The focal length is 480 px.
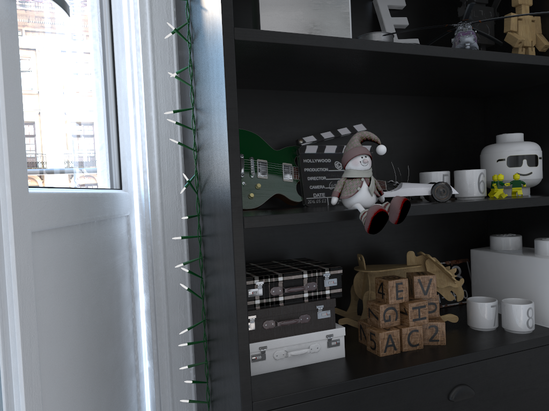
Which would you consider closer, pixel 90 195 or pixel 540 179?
pixel 90 195

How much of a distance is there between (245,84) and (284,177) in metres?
0.23

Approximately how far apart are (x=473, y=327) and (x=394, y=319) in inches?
9.7

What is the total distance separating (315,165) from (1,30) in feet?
2.23

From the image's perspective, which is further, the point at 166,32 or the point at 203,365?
the point at 166,32

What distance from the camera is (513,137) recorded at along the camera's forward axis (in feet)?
3.81

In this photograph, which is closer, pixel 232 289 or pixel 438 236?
pixel 232 289

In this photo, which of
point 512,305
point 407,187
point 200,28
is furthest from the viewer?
point 512,305

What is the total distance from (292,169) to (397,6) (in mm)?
547

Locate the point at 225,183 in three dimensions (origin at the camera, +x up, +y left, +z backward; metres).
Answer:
(0.04, 0.08, -0.78)

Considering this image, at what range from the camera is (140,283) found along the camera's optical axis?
1.21 meters

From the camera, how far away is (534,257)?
112 cm

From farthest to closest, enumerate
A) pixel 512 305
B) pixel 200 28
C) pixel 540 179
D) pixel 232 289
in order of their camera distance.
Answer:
1. pixel 540 179
2. pixel 512 305
3. pixel 200 28
4. pixel 232 289

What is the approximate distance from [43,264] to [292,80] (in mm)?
637

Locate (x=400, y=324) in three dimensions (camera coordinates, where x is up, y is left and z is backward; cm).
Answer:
(-24, -27, -101)

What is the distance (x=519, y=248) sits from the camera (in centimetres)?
123

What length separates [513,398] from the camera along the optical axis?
100cm

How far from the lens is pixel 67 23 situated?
0.84 metres

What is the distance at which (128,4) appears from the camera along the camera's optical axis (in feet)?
3.74

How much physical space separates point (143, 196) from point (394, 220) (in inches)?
22.5

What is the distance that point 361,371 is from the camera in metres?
0.88

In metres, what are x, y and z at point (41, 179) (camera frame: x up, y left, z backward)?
(0.04, 0.35, -0.71)

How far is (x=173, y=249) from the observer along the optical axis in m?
1.08
